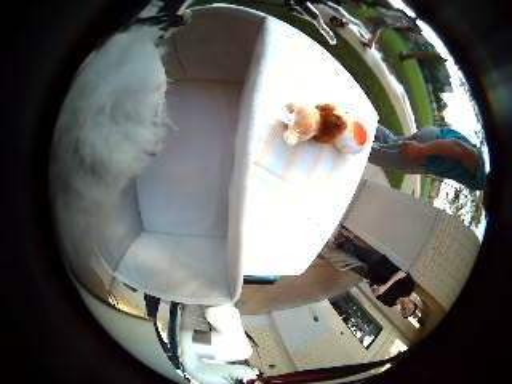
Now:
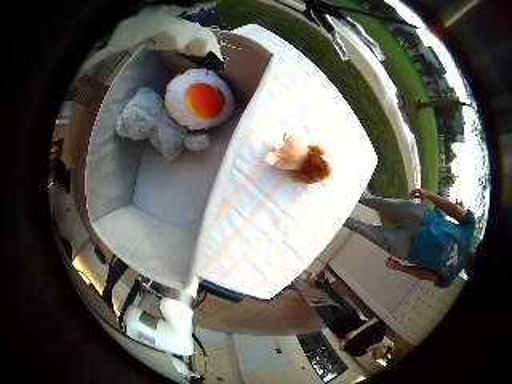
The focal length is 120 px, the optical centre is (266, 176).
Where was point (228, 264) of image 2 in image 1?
[259, 254]
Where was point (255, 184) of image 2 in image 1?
[267, 167]
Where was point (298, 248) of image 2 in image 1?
[321, 220]
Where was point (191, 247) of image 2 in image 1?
[222, 252]
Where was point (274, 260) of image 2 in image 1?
[302, 236]
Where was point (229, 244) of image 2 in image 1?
[256, 234]
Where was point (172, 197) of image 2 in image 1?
[183, 208]
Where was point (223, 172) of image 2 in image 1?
[251, 170]
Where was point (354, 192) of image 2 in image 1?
[363, 152]
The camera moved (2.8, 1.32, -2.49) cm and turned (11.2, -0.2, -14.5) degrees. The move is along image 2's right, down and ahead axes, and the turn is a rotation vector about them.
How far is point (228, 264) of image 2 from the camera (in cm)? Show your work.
Same point in image 1: (259, 254)
Lens distortion: too large to triangulate
Depth by eye ≈ 28.1 cm
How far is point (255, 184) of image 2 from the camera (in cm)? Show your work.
Same point in image 1: (267, 167)
Lens distortion: small
Without the rotation = (267, 167) rotated by (-11.2, 0.2, 14.5) degrees = (267, 191)
Disparity in x = 267 - 255 = 12 px
Pixels from centre = 267 - 266 = 1 px
Depth = (focal length * move right - pixels from centre * move ahead) / disparity = (120 * 2.8 - 1 * (-2.49)) / 12 = (336 - (-2.49)) / 12 = 338.49 / 12 = 28.2 cm
